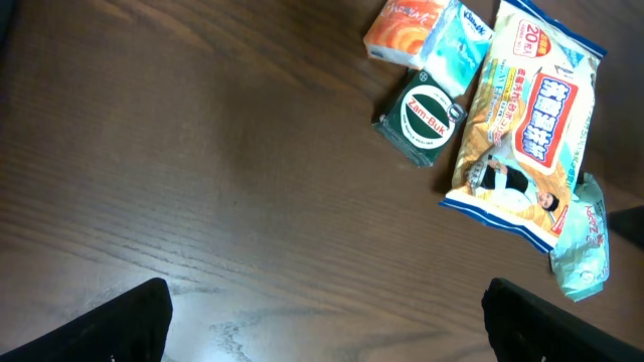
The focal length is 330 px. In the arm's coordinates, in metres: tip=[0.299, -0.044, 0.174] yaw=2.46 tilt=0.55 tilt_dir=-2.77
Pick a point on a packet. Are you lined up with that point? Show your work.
Packet: pixel (528, 122)
Spot straight below the gripper: (258, 225)
Offset right in the picture ~ 0.242 m
Offset up in the picture ~ 0.094 m
Picture right, in the arm's axes = (cos(yaw), sin(yaw)) = (cos(2.46), sin(2.46)) = (-0.777, 0.630)
Picture up, in the arm's axes = (-sin(yaw), cos(yaw)) = (-0.630, -0.777)
Move = offset right * picture right + offset up * picture up = 0.242 * (-0.777, 0.630) + 0.094 * (-0.630, -0.777) = (-0.247, 0.079) m
Target = tip + move = (0.299, -0.044) + (-0.247, 0.079) = (0.052, 0.035) m
Length of the move = sqrt((-0.247)**2 + 0.079**2) = 0.259 m
Lined up (within 0.02 m)? 0.259 >= 0.02, so no
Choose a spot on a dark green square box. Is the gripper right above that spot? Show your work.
Dark green square box: pixel (421, 121)
Spot straight below the gripper: (258, 225)
Offset right in the picture ~ 0.136 m
Offset up in the picture ~ 0.091 m
Picture right, in the arm's axes = (cos(yaw), sin(yaw)) = (cos(2.46), sin(2.46)) = (-0.777, 0.630)
Picture up, in the arm's axes = (-sin(yaw), cos(yaw)) = (-0.630, -0.777)
Move = offset right * picture right + offset up * picture up = 0.136 * (-0.777, 0.630) + 0.091 * (-0.630, -0.777) = (-0.163, 0.015) m
Target = tip + move = (0.299, -0.044) + (-0.163, 0.015) = (0.136, -0.029) m
Length of the move = sqrt((-0.163)**2 + 0.015**2) = 0.164 m
Lined up (within 0.02 m)? 0.164 >= 0.02, so no
